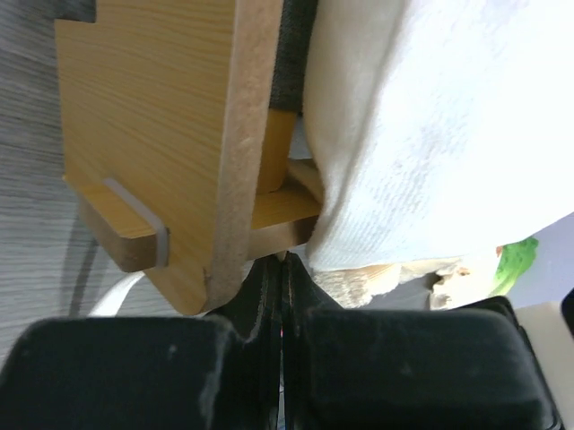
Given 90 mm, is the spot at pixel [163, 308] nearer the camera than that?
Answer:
No
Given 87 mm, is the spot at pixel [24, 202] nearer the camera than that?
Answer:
No
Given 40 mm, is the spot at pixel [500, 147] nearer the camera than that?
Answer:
No
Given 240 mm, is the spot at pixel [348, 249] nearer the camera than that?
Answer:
Yes
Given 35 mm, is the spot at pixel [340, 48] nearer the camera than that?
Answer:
No
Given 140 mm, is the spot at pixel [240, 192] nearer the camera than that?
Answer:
Yes
